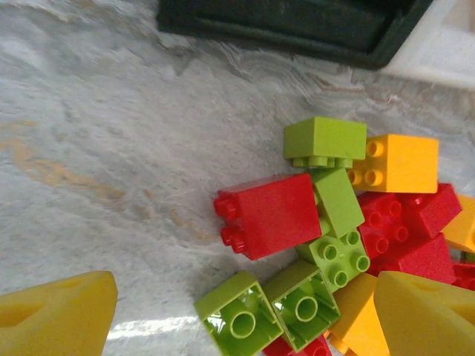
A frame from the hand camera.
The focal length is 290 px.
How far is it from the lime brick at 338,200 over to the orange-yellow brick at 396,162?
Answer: 4.3 centimeters
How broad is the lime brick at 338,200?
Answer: 2.1 centimeters
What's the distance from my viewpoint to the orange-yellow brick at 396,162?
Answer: 15.7 centimeters
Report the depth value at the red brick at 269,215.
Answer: 13.2 centimeters
